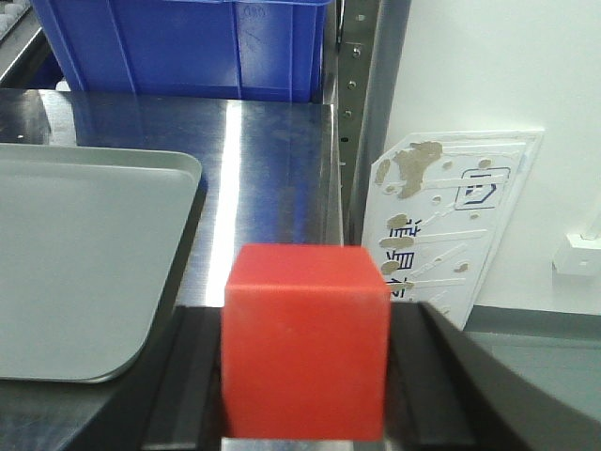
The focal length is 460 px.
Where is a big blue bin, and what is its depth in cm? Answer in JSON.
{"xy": [223, 49], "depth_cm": 53.7}
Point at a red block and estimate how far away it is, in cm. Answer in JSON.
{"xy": [307, 307], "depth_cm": 9.0}
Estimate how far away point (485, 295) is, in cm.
115.5
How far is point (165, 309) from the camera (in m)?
0.332
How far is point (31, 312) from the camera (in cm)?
32.3
